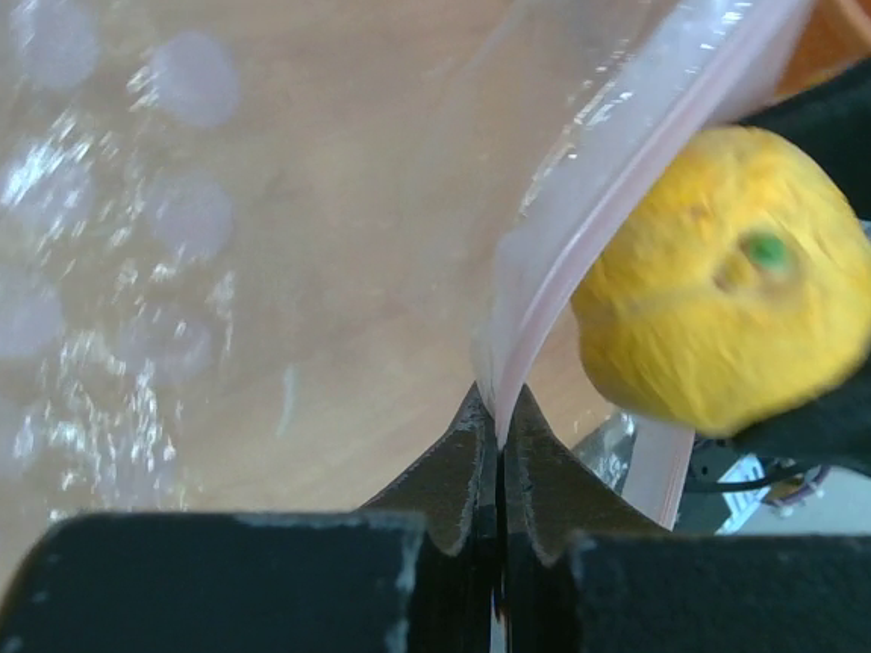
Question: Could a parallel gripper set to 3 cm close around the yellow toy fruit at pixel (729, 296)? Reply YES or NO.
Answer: NO

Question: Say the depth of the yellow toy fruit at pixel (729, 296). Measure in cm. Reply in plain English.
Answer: Measured from the camera, the yellow toy fruit at pixel (729, 296) is 10.9 cm away.

